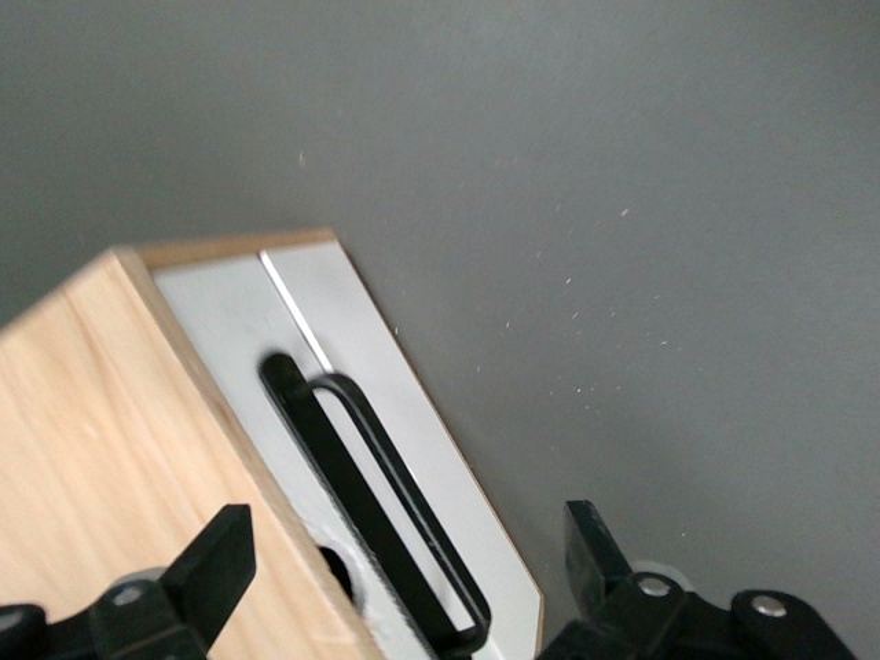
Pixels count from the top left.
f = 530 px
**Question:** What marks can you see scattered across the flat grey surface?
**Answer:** It has small, pale specks and flecks scattered over it.

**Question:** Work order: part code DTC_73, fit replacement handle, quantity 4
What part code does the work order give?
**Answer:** The part code is DTC_73.

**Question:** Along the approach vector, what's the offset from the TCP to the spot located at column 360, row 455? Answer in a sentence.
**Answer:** Along where the gripper points, the separation between its tips and the spot located at column 360, row 455 is 121 millimetres.

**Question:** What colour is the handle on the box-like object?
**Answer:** The handle is black.

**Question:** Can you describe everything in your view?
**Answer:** A box-like object with a pale wooden side and a light grey or white face sits at an angle on the left, with a black handle on that face. Behind it is a plain grey surface dotted with light specks. Your two black gripper fingers reach in from the bottom corners.

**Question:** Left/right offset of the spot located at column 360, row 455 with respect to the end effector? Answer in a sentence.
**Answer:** To line the gripper up with the spot located at column 360, row 455, it needs to move 35 millimetres to the left.

